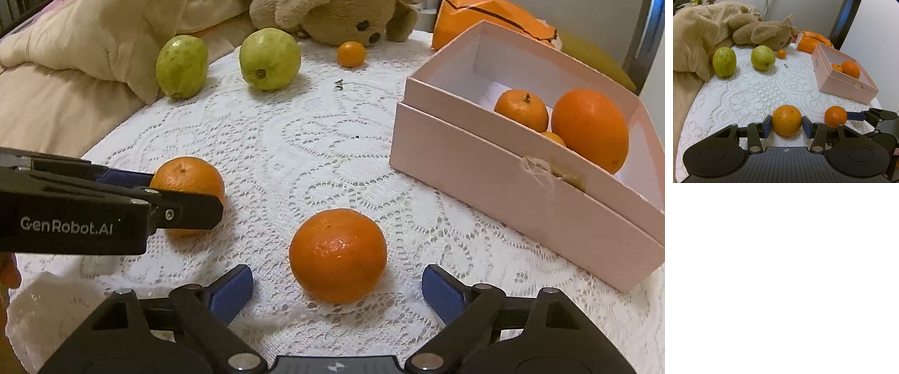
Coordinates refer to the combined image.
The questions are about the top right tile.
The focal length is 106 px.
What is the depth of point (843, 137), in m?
0.067
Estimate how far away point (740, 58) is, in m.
0.270
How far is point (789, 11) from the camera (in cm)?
136.3
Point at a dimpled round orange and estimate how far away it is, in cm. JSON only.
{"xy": [786, 120], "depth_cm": 12.8}
